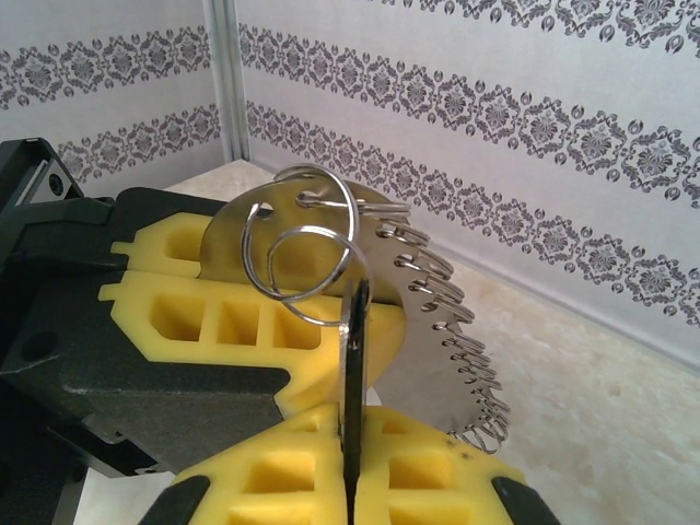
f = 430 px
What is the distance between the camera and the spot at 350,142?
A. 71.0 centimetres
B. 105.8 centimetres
A
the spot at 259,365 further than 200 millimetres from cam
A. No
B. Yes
A
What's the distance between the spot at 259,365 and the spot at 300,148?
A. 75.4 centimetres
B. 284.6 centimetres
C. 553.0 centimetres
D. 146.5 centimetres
A
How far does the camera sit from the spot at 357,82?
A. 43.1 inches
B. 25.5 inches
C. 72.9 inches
B
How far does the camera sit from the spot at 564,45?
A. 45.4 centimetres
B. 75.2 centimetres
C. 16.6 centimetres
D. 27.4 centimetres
A
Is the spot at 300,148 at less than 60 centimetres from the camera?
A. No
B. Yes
A
